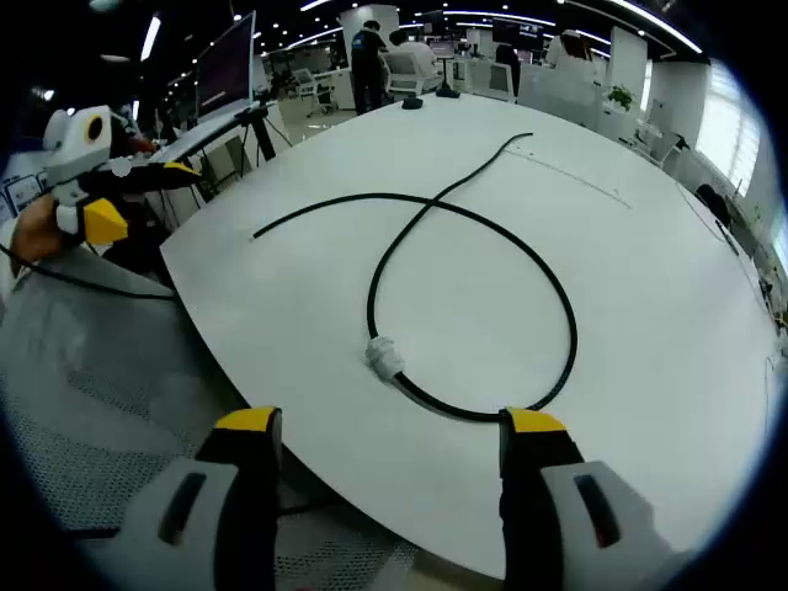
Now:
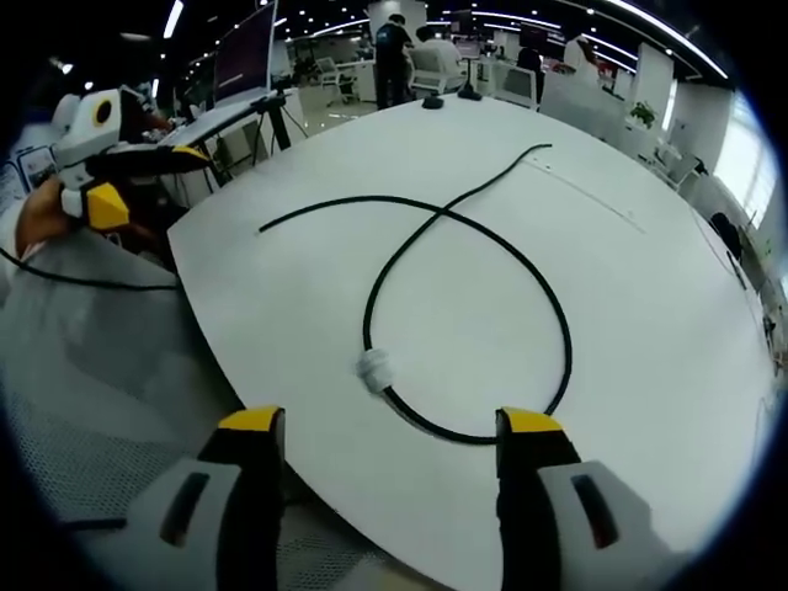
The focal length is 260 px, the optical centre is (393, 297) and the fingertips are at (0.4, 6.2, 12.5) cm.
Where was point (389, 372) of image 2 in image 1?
[398, 358]
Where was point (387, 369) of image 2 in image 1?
[395, 355]
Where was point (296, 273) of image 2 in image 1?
[293, 274]
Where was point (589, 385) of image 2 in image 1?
[596, 361]
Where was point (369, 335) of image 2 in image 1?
[374, 323]
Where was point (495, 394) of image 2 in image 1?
[505, 374]
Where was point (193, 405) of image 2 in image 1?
[199, 416]
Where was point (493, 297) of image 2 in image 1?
[492, 280]
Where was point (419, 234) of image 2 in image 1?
[412, 225]
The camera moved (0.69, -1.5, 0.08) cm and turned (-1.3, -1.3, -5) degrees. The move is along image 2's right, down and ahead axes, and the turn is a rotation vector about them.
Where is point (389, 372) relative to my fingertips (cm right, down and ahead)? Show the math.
Match in image 1: (398, 358)
Lens distortion: small
Without the rotation = (398, 358) rotated by (1.3, 1.3, 5) degrees = (399, 352)
Shift in y = 352 - 372 = -20 px
Pixels from centre = 352 - 297 = 55 px
Depth = (focal length * move down - pixels from centre * move ahead) / shift = (260 * (-1.5) - 55 * 0.08) / (-20) = (-390 - 4.4) / (-20) = -394.4 / (-20) = 19.7 cm
Right of the camera: about -0.3 cm
Down from the camera: about 5.9 cm
Offset = (right, down, depth) - fingertips = (-0.3, 5.9, 19.7) - (0.4, 6.2, 12.5) = (-0.7, -0.3, 7.2) cm
Between the fingers? no
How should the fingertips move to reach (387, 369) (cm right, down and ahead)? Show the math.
Match in image 1: (395, 355)
Lens distortion: too large to triangulate
Depth by eye: about 19.2 cm
Right of the camera: about -0.5 cm
Down from the camera: about 5.5 cm
Offset = (right, down, depth) - fingertips = (-0.5, 5.5, 19.2) - (0.4, 6.2, 12.5) = (-0.9, -0.7, 6.7) cm
Between the fingers? no
